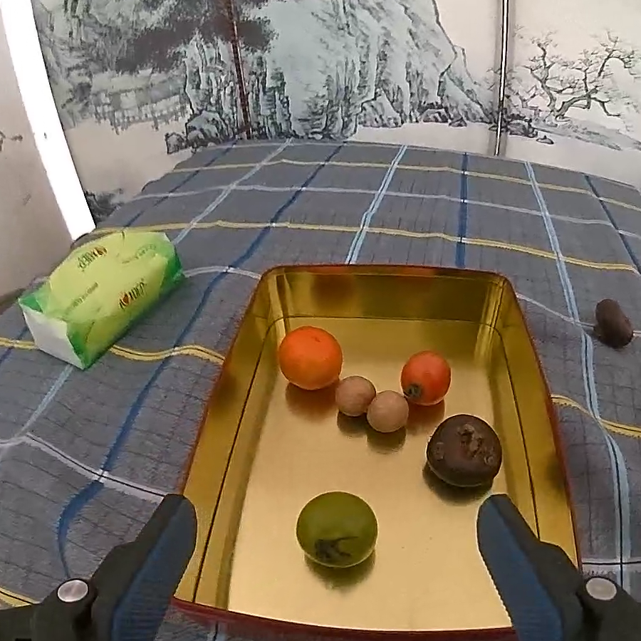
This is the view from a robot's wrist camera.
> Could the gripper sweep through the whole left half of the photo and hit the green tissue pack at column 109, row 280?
Yes.
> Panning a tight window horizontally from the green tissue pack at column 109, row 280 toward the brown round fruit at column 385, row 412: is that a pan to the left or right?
Right.
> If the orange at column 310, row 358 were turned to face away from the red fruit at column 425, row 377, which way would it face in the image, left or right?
Left.
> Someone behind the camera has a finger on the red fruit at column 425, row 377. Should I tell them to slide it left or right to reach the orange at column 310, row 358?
Left.
